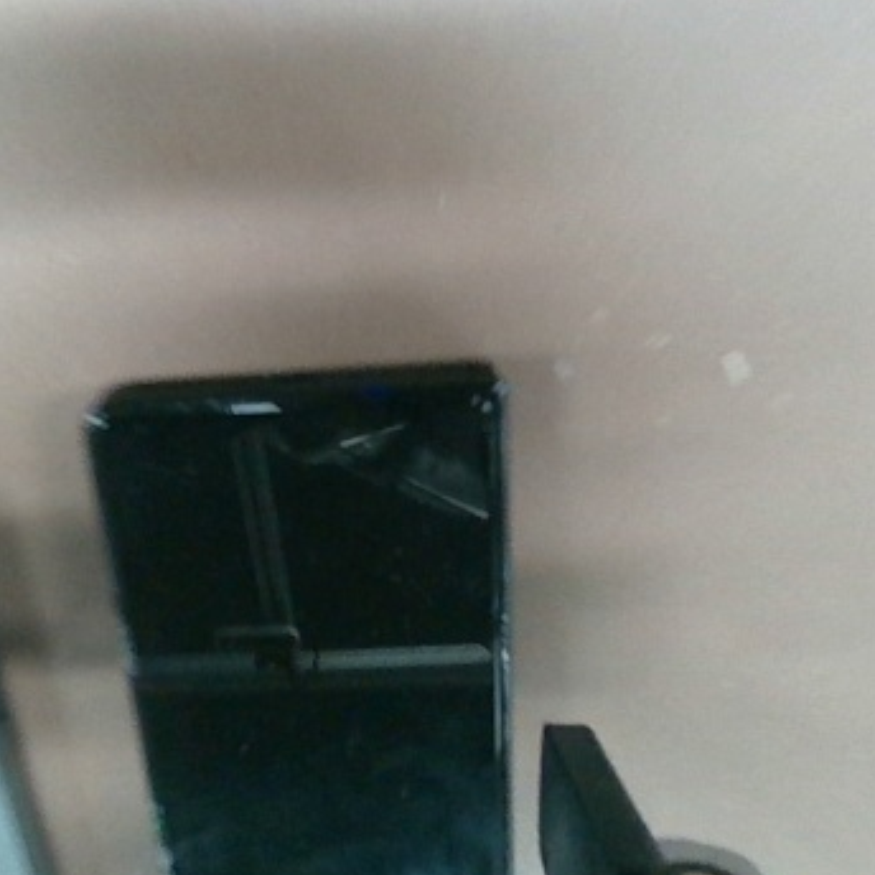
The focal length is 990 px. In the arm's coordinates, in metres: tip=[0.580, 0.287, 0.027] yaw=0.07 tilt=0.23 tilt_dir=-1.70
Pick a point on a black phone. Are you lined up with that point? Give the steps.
Black phone: at (309, 667)
Spot straight below the gripper: (271, 679)
Offset right in the picture ≈ 0.006 m
Offset up in the picture ≈ 0.003 m
Picture right, in the arm's axes = (cos(yaw), sin(yaw)) = (cos(0.07), sin(0.07)) = (0.998, 0.070)
Picture up, in the arm's axes = (-sin(yaw), cos(yaw)) = (-0.070, 0.998)
Move = offset right × picture right + offset up × picture up = 0.006 × (0.998, 0.070) + 0.003 × (-0.070, 0.998) = (0.006, 0.003) m
Goal = tip + move = (0.580, 0.287) + (0.006, 0.003) = (0.586, 0.290) m
Length of the move = √(0.006² + 0.003²) = 0.007 m
Lined up (within 0.02 m)? 0.007 < 0.02, so yes
